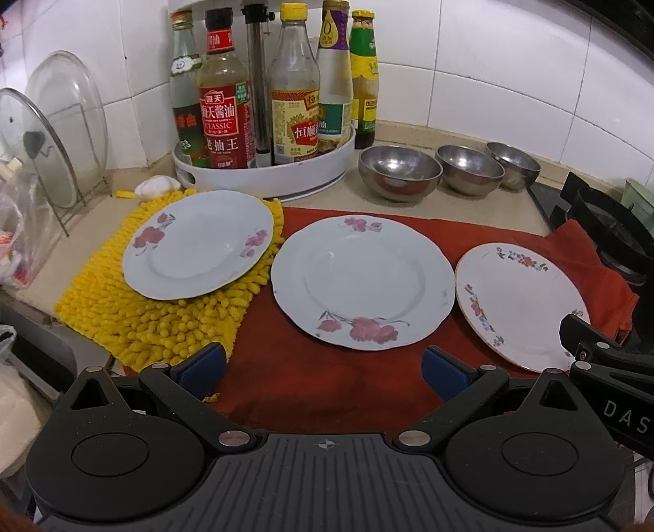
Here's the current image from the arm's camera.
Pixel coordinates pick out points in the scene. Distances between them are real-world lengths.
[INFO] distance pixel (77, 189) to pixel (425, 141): 26 in
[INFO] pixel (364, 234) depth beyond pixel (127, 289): 3 in
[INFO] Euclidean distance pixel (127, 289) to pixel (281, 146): 10 in
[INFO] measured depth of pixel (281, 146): 14 in
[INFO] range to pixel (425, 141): 22 in
